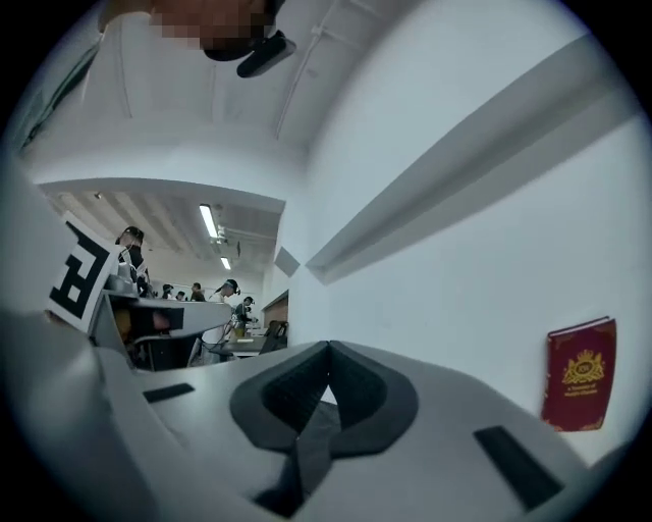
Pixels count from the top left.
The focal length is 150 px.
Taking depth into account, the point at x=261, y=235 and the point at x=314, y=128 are 238 centimetres apart.
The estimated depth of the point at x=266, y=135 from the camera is 161 centimetres.
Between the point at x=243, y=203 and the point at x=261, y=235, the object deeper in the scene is the point at x=261, y=235.
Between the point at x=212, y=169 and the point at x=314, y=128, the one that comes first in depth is the point at x=212, y=169.
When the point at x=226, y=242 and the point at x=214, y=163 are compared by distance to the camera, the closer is the point at x=214, y=163.
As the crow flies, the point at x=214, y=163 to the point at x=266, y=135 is 89 centimetres.
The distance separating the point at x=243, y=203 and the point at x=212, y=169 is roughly 47 centimetres.
